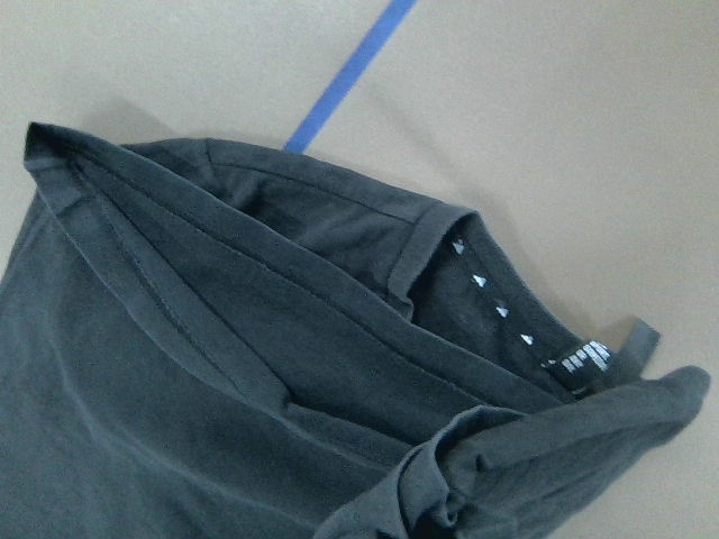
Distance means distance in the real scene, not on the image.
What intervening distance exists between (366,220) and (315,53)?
0.09 m

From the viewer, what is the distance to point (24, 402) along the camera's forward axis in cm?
31.5

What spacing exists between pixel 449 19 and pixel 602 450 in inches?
8.34

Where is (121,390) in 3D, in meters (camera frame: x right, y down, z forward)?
(-0.135, 0.069, 0.292)

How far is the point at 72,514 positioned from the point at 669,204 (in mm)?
390

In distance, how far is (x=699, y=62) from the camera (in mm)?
242

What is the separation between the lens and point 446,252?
0.27 metres

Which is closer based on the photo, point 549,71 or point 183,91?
point 549,71

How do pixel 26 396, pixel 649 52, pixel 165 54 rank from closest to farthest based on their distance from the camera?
pixel 649 52, pixel 165 54, pixel 26 396

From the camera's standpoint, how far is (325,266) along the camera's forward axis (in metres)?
0.27

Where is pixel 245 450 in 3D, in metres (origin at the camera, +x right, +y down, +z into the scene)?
(-0.063, 0.100, 0.284)

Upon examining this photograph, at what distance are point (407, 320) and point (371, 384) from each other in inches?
1.53

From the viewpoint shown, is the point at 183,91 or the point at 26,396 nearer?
the point at 183,91

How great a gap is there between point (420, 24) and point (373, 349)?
0.17 m

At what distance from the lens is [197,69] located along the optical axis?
0.897ft

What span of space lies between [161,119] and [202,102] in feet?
0.08

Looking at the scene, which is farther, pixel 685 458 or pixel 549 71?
pixel 685 458

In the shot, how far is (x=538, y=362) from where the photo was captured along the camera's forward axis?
27.1 cm

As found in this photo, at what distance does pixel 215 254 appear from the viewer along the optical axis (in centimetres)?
27.9

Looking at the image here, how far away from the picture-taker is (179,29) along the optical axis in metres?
0.27

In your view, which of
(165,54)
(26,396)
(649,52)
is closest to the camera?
(649,52)

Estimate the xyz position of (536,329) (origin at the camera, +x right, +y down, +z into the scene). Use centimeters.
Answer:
(9.1, 3.2, 26.8)

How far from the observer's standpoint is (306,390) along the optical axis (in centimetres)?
27.5
